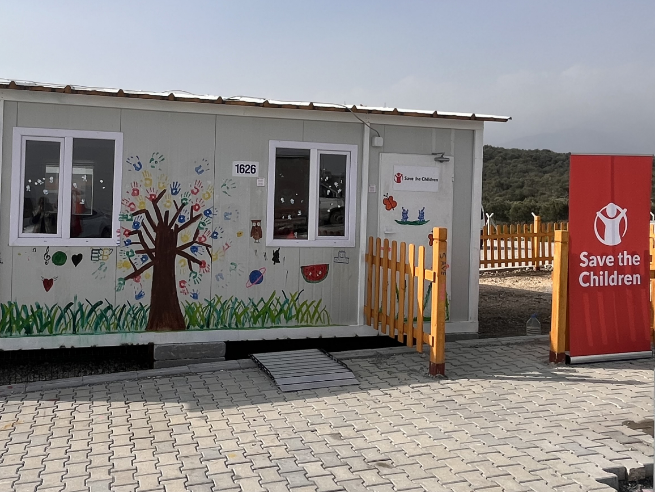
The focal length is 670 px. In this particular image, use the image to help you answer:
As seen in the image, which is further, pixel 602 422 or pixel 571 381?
pixel 571 381

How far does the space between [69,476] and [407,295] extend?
4127 mm

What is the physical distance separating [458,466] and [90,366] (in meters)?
4.64

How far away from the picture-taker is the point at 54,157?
22.5 feet

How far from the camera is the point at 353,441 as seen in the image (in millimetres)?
5236

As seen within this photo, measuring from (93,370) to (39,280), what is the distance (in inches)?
51.0

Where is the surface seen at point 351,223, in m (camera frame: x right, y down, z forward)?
(0.26, -0.28, 8.15)

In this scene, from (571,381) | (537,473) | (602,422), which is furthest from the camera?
(571,381)

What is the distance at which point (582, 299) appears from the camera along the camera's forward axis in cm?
771

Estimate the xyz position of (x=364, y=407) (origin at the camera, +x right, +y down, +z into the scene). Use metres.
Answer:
(0.30, 1.41, 6.08)

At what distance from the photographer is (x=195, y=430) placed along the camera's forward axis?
17.7 feet

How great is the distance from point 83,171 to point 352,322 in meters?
3.67

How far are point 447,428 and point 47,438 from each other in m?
3.18

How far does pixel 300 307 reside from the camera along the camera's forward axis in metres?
7.99

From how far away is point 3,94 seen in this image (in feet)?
21.4

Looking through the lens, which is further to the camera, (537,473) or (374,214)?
(374,214)

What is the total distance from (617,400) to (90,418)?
4683mm

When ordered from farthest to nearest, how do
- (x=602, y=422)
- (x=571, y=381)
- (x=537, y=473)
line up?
(x=571, y=381)
(x=602, y=422)
(x=537, y=473)

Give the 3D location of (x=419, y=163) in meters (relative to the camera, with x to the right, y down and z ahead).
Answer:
(1.12, -1.04, 8.45)

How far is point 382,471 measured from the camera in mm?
4689

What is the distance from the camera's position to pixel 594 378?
721cm

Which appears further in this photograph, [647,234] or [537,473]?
[647,234]

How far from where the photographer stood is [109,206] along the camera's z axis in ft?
23.3
